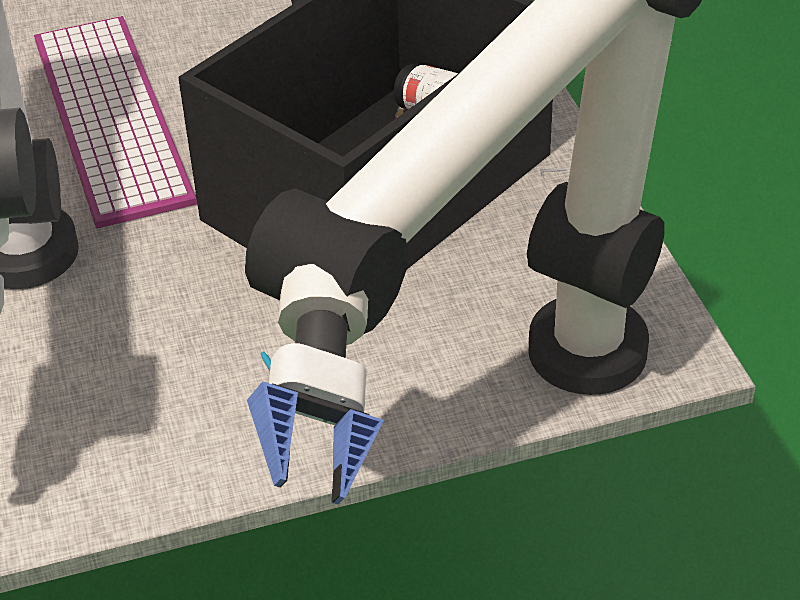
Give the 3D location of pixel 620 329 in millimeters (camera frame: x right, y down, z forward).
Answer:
(243, 32, 1763)

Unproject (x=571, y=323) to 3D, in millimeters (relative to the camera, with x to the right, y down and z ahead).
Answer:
(187, 26, 1746)

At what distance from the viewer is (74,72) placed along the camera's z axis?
2.211 m

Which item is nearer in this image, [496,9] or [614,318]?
[614,318]

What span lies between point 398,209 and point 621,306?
35.9 cm

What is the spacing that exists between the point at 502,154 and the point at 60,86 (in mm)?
635

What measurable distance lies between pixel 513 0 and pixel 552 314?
0.404 metres

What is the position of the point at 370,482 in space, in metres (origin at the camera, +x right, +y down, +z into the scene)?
(-0.031, 0.193, 1.697)

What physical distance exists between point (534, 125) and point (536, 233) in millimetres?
364

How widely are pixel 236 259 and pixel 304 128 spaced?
0.221m

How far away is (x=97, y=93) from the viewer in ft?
7.136

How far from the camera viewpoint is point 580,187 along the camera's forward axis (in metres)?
1.637

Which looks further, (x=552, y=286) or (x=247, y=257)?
(x=552, y=286)

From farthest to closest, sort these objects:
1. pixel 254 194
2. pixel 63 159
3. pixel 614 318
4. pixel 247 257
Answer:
pixel 63 159 > pixel 254 194 > pixel 614 318 > pixel 247 257

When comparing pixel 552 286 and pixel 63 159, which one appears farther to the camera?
pixel 63 159

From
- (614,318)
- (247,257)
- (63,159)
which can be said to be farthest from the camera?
(63,159)

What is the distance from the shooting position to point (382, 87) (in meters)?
2.162

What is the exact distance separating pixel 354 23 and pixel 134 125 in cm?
32.6

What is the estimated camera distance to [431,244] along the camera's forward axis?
1.949 metres

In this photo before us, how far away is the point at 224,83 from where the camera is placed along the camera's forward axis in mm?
1903

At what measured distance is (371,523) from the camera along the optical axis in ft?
8.133

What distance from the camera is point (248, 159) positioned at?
1.849 metres

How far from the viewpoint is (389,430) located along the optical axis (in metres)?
1.747
